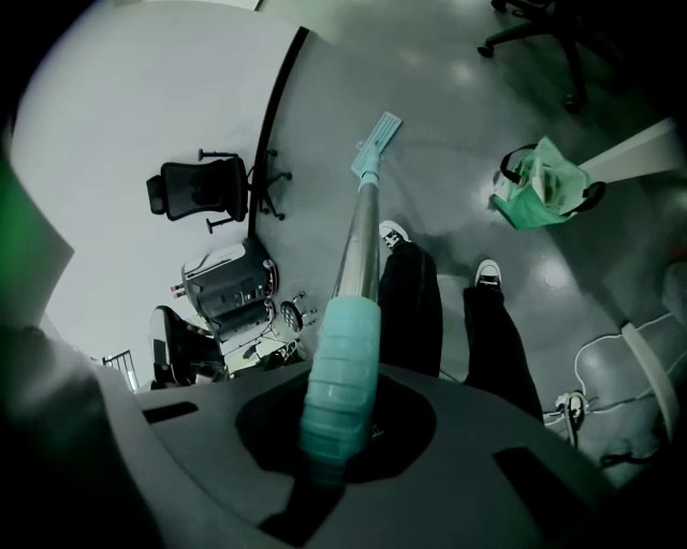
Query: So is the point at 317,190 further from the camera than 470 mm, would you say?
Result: Yes.
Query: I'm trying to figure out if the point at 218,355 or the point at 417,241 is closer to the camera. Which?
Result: That's the point at 218,355.
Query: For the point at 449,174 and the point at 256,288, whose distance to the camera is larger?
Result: The point at 256,288, by depth.
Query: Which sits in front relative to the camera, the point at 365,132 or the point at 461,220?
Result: The closer one is the point at 461,220.
